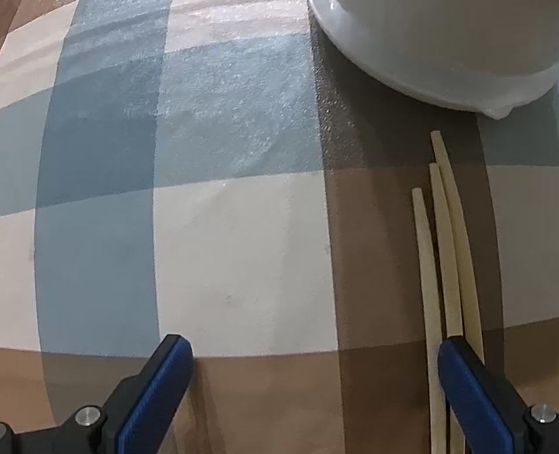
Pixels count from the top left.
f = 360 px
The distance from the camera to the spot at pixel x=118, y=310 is thirteen centimetres.
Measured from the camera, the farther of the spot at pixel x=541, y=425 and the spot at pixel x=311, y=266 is the spot at pixel x=311, y=266.
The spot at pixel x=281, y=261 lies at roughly twelve centimetres from the camera.
